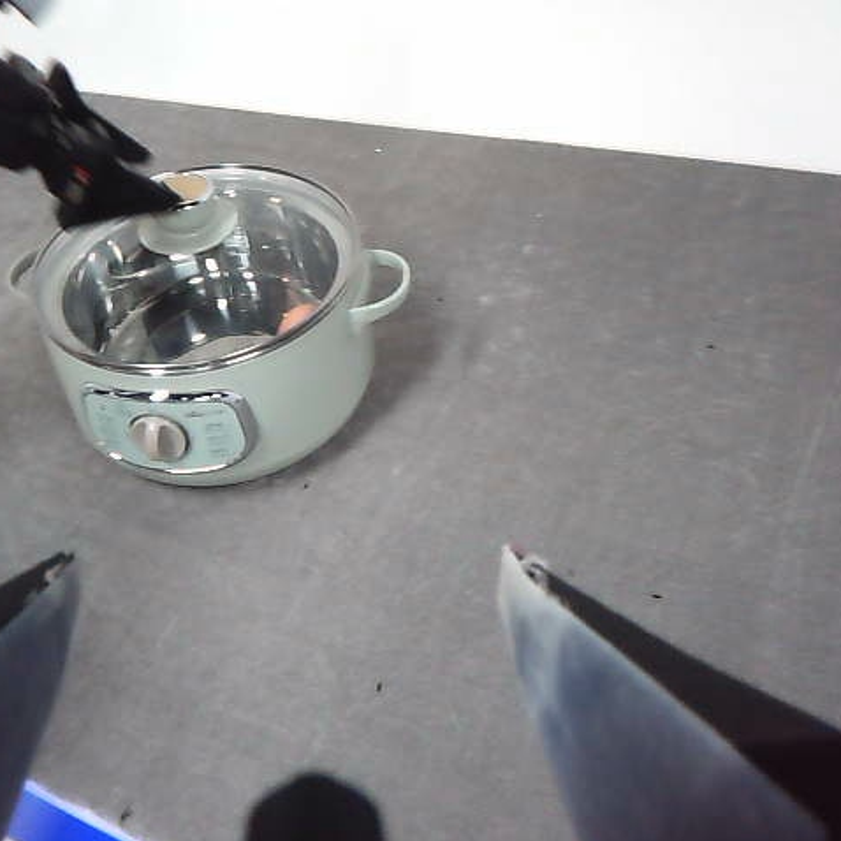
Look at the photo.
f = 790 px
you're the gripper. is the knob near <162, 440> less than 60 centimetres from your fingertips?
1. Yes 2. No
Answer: 1. Yes
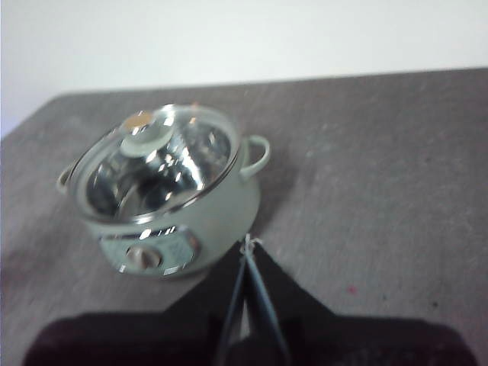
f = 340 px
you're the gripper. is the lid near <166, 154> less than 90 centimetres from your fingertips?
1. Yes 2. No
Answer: 1. Yes
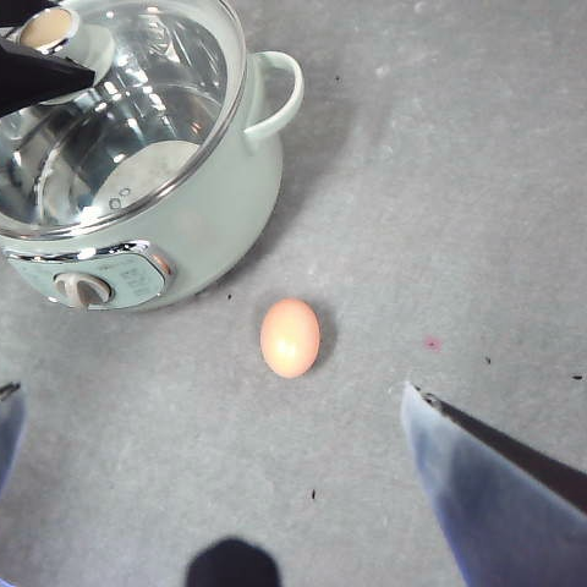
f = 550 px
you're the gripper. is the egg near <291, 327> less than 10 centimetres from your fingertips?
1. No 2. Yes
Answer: 1. No
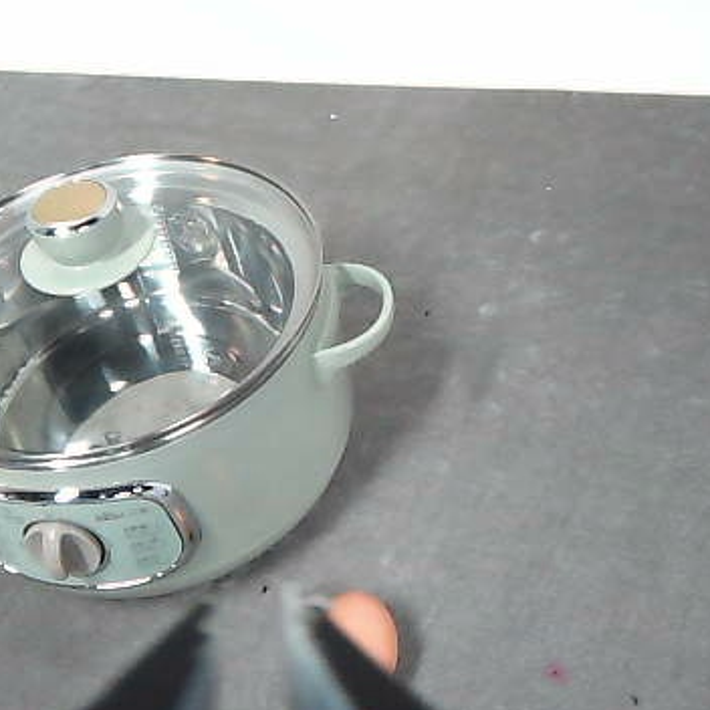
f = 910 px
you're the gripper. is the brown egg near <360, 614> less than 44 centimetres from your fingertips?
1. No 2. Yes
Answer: 2. Yes
